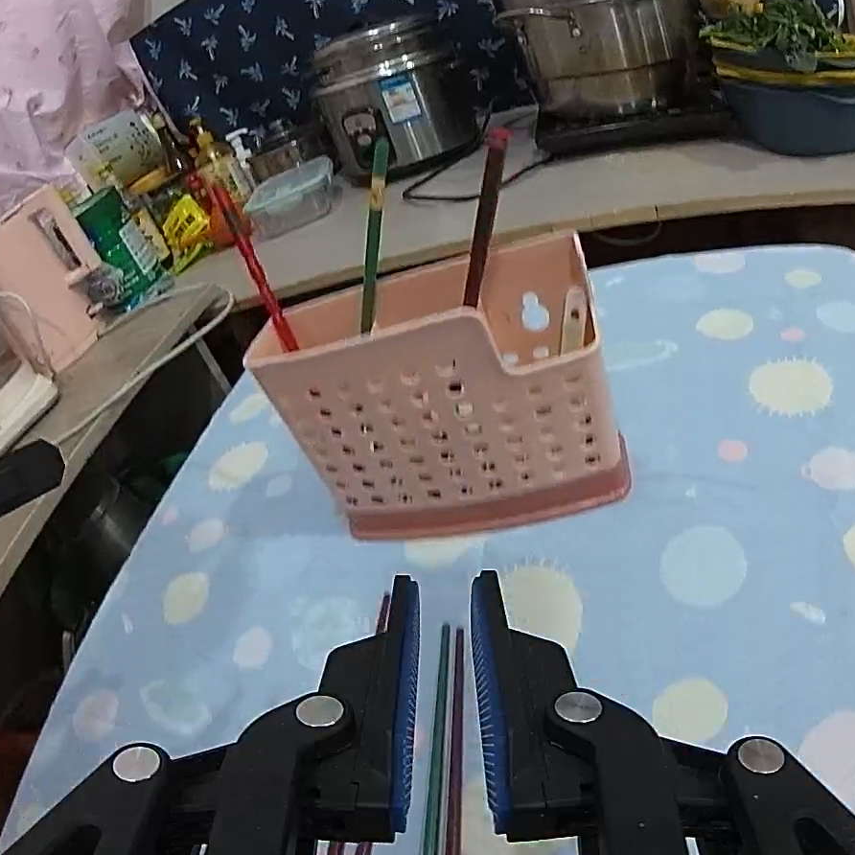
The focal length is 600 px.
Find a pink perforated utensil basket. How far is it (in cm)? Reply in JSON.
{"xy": [450, 421], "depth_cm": 31.1}
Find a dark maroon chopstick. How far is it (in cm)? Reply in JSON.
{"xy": [455, 727], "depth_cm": 27.1}
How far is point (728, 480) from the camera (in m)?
0.320
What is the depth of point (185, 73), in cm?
104.7
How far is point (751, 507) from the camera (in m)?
0.301
